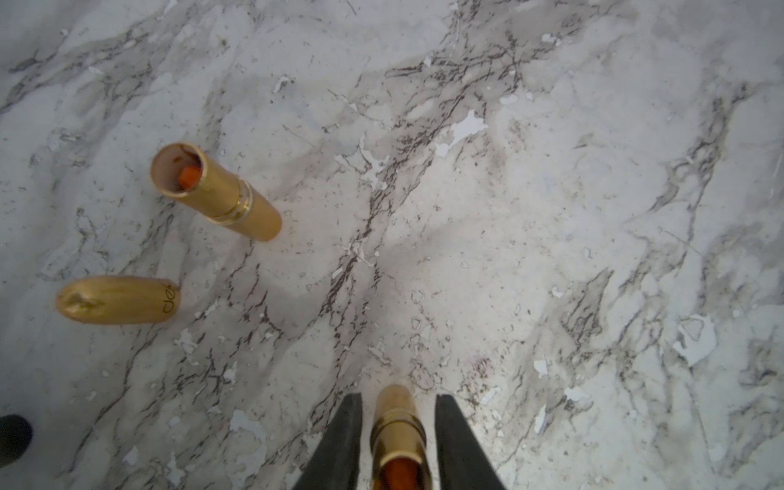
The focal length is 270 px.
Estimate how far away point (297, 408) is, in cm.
12.5
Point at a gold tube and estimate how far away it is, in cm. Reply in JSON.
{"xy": [221, 196], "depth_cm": 9.2}
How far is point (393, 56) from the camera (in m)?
0.155
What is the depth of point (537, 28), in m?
0.163
